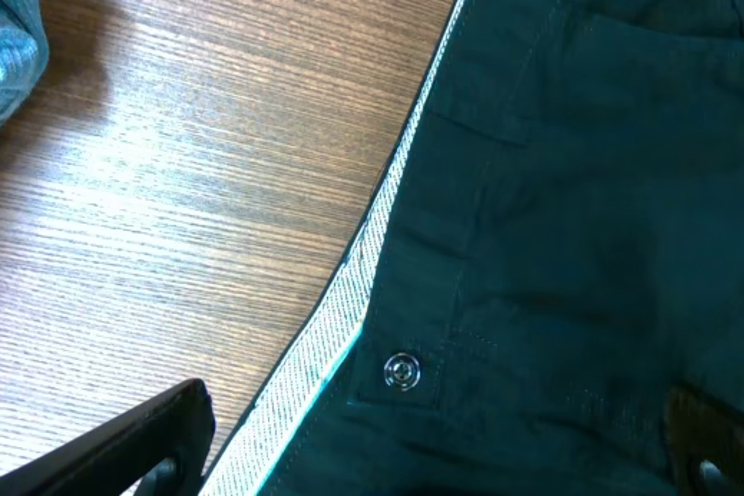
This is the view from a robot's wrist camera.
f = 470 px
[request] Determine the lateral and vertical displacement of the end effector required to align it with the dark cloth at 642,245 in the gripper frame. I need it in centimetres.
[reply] 9.6 centimeters to the right, 2.7 centimeters down
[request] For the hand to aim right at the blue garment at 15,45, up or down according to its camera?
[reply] up
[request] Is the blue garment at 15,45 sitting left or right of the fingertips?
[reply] left
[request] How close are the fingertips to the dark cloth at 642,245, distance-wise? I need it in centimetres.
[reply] 16.1 centimeters
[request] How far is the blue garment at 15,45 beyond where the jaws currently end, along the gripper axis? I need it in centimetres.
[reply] 9.2 centimeters
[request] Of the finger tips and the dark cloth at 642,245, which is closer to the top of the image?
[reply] the dark cloth at 642,245
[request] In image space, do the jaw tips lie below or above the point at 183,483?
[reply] above
